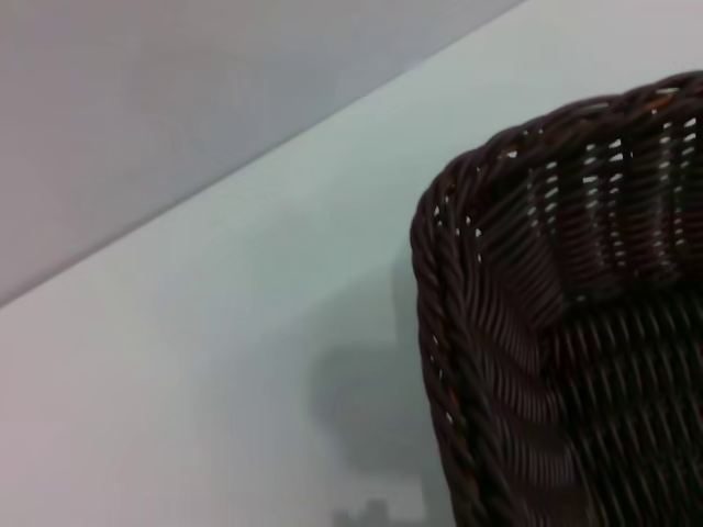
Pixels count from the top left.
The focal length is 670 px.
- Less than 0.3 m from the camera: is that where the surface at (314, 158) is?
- No
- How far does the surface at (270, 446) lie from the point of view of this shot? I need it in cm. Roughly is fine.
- It's roughly 32 cm from the lens.
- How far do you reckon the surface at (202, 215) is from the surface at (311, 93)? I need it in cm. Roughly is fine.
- approx 9 cm
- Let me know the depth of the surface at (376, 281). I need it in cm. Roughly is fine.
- Approximately 34 cm.
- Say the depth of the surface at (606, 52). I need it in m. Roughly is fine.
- About 0.37 m.
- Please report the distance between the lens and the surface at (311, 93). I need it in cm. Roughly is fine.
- The surface at (311, 93) sits about 36 cm away.
